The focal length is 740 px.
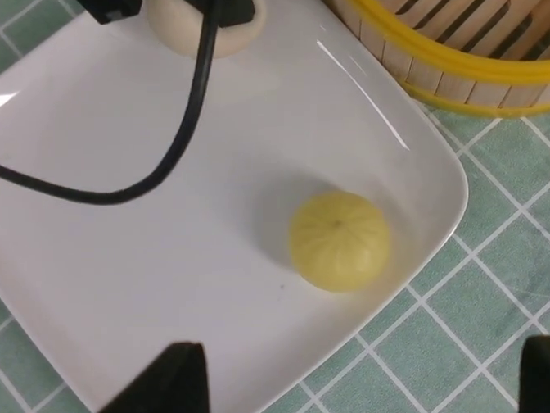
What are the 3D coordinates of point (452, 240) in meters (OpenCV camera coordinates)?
(0.104, 0.020, 0.428)

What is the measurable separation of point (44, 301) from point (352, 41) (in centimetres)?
23.3

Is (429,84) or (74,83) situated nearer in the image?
(429,84)

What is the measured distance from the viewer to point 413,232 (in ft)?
1.372

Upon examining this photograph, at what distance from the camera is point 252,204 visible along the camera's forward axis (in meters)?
0.437

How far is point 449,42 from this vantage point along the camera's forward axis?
0.429 metres

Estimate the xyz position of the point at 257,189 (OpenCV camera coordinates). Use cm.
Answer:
(-1.0, -1.0, 43.9)

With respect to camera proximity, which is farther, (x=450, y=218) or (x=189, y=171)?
(x=189, y=171)

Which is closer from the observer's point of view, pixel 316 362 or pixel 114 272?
pixel 316 362

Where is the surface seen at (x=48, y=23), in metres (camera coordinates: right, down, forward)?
(-0.142, -0.115, 0.481)

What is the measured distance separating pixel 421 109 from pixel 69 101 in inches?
8.40

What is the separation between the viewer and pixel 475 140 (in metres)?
0.442

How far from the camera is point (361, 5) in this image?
1.314 ft

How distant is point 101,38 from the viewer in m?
0.463

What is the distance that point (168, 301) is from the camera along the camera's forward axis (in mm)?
428

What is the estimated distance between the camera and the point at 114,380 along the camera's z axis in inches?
16.48

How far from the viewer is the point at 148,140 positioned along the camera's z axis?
452 mm

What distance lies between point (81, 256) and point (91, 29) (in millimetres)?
138

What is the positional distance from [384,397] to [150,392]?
0.332 meters

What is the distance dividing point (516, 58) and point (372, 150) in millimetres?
99

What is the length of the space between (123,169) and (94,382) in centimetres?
12.3
